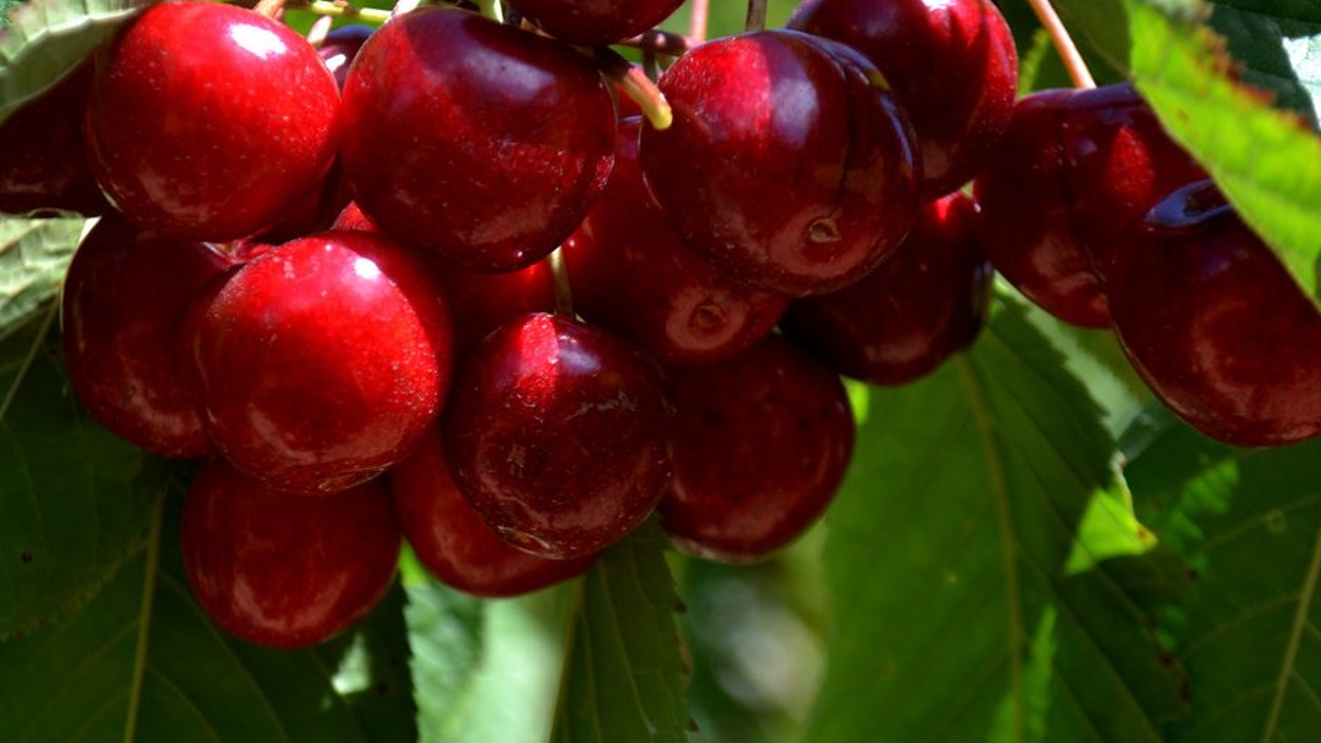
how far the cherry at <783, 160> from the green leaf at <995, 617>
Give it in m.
0.096 m
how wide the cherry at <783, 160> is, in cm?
2.3 cm
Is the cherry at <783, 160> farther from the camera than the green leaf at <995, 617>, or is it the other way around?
the green leaf
